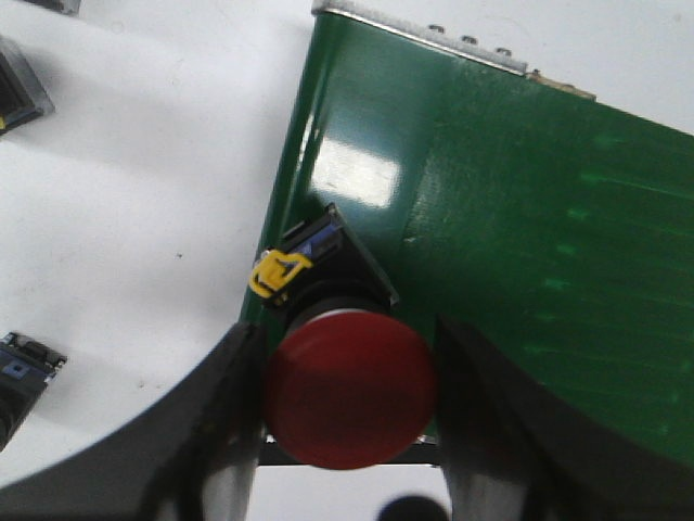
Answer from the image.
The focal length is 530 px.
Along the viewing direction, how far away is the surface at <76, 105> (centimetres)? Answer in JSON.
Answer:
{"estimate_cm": 24.4}
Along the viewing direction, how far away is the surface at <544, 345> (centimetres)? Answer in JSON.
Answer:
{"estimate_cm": 22.6}
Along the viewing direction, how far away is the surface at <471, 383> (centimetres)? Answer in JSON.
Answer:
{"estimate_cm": 10.1}
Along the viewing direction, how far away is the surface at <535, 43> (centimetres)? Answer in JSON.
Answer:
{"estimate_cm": 27.3}
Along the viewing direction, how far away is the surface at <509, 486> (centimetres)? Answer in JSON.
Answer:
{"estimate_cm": 8.1}
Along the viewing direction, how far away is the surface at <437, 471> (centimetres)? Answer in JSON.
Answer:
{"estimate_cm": 30.8}
